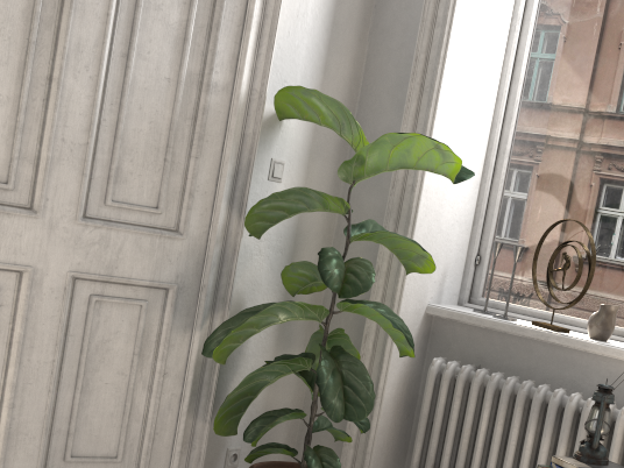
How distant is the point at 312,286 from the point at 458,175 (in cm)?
75

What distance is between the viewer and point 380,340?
3.95 meters

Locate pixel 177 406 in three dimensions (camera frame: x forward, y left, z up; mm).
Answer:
(3566, 465, -599)

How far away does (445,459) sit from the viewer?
385cm

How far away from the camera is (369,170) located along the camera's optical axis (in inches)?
138

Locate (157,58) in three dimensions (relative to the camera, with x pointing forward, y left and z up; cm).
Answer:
(342, 50, 56)

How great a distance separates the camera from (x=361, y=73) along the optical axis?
411 centimetres

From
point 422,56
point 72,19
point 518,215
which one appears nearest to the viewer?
point 72,19

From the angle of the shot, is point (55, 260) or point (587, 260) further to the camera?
point (587, 260)

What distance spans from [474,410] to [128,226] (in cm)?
144

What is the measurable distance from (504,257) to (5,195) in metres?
2.02

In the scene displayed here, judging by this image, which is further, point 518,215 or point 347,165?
point 518,215

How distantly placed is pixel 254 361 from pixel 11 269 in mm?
1002

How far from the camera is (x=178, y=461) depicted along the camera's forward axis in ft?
11.7

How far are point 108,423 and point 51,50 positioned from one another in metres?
1.22

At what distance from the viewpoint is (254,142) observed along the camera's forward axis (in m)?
3.59

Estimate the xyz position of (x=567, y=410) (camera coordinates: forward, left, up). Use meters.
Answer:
(3.59, -0.90, -0.62)

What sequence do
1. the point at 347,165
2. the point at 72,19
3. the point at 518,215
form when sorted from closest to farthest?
the point at 72,19, the point at 347,165, the point at 518,215

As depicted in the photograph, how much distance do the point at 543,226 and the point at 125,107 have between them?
1756 mm

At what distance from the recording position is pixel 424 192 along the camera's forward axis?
392 cm

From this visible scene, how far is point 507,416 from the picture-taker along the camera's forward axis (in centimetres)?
378

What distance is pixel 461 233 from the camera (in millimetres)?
4218
